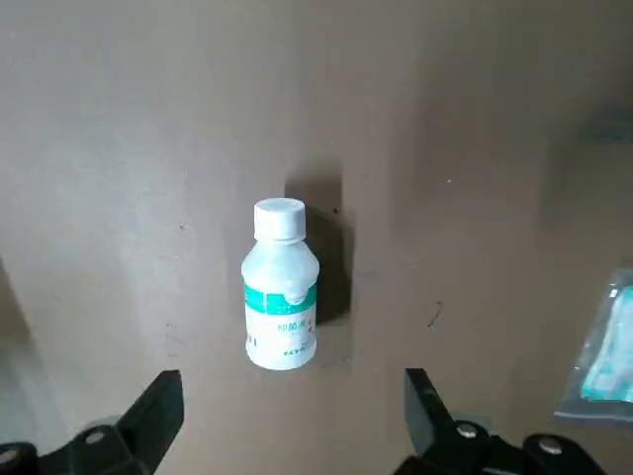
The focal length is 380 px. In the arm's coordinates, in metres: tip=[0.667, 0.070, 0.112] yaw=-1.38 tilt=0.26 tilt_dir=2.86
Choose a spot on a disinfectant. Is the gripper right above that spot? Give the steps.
Disinfectant: pixel (279, 291)
Going straight down, the gripper lands at: (320, 284)
Offset right in the image ≈ -0.021 m
Offset up in the image ≈ 0.003 m
Image right, in the arm's axes = (cos(yaw), sin(yaw)) = (cos(-1.38), sin(-1.38)) = (0.190, -0.982)
Image up, in the arm's axes = (-sin(yaw), cos(yaw)) = (0.982, 0.190)
Move = offset right × image right + offset up × image up = -0.021 × (0.190, -0.982) + 0.003 × (0.982, 0.190) = (-0.001, 0.021) m
New position = tip + move = (0.667, 0.070) + (-0.001, 0.021) = (0.666, 0.091) m
Length of the move = √((-0.001)² + 0.021²) = 0.021 m
Lined up (within 0.02 m)? 0.021 ≥ 0.02, so no
